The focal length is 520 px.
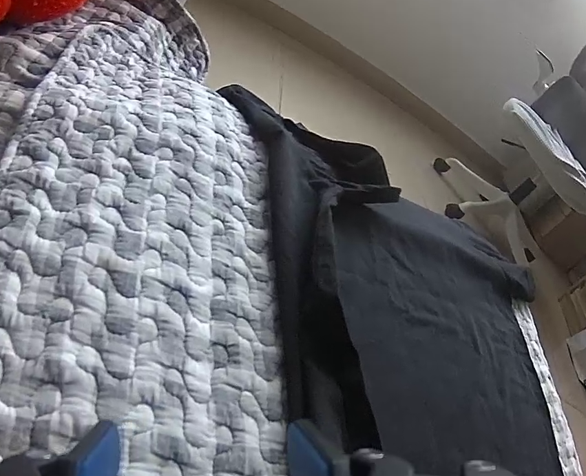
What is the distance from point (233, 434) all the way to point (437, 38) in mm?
2358

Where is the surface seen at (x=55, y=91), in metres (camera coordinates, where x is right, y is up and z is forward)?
(-0.177, 0.119, 0.357)

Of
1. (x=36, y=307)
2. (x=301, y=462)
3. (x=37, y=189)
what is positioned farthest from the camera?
(x=37, y=189)

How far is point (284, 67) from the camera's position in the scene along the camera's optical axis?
1.940 metres

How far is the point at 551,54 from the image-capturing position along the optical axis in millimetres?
2236

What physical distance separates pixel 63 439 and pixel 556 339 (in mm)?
2094

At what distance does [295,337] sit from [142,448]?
0.142 metres

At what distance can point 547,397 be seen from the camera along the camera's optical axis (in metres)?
0.548

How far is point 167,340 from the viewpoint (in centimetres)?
28.2

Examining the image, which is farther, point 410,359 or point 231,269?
point 410,359

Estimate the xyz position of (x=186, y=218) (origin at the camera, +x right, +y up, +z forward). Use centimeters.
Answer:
(-7.3, 1.4, 35.5)

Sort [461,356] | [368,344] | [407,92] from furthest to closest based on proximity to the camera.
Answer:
[407,92] → [461,356] → [368,344]

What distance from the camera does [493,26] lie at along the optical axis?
2184mm

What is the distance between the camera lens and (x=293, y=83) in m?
1.888

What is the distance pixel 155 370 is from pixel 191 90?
0.324m

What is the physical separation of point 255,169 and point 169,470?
287 mm

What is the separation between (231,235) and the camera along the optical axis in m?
0.379

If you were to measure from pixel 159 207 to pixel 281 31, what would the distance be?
6.903ft

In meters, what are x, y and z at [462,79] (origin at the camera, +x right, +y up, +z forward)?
(0.848, 0.787, 2.367)

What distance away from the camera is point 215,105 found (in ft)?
1.647

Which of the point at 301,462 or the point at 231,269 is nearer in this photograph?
the point at 301,462

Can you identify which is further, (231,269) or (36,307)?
(231,269)

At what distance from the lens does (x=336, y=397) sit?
0.326 m
